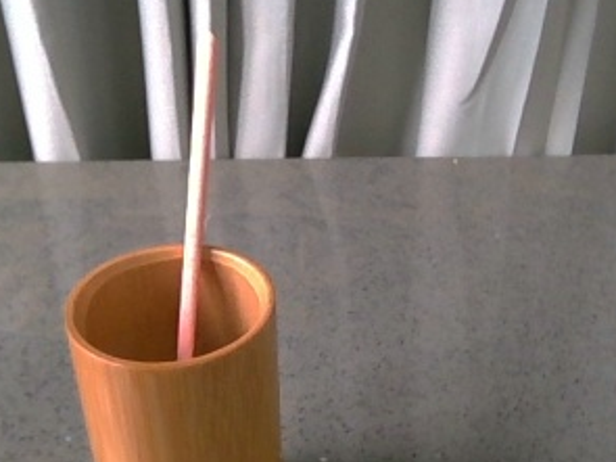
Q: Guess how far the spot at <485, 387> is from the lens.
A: 18.3 in.
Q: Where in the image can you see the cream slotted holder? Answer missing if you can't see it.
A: missing
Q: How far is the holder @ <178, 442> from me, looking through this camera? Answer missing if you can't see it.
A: 11.7 in.
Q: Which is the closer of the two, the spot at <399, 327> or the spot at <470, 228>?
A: The spot at <399, 327>.
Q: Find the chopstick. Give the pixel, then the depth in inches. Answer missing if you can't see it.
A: <199, 191>, 13.4 in
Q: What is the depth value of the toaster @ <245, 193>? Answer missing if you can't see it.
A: missing
